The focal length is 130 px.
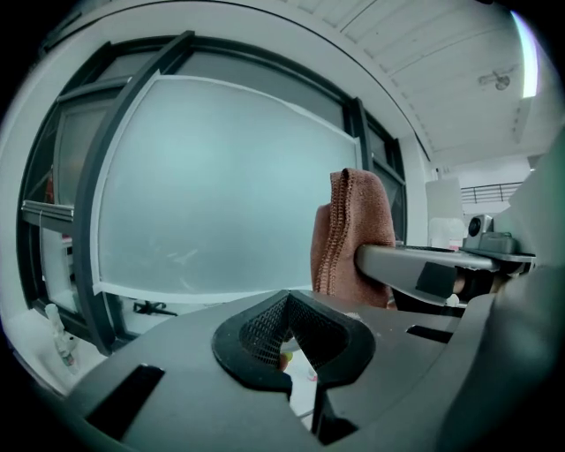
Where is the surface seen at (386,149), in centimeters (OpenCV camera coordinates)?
(141.2, -105.7, 143.6)

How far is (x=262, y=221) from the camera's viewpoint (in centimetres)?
67.5

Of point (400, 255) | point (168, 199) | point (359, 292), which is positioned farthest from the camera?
point (168, 199)

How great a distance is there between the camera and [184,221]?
20.37 inches

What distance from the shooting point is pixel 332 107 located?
3.388ft

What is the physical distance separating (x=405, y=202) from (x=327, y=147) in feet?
4.207

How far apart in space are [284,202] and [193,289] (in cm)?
64.3

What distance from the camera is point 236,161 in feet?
2.013

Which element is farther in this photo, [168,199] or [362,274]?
[168,199]

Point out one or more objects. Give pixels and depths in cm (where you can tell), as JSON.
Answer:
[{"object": "glass", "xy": [212, 195]}, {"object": "cloth", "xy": [352, 230], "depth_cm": 9.9}]

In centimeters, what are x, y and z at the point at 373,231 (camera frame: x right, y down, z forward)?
(7.5, 0.5, 9.9)

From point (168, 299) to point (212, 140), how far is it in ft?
2.670

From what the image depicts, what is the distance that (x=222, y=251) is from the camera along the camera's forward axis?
58.9 cm

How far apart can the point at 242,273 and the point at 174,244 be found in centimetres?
35.0

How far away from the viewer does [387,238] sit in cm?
9.5

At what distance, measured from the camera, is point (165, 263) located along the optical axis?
1.566ft

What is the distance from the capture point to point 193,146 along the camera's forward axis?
0.522 meters

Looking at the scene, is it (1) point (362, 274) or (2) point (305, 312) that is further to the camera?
(1) point (362, 274)
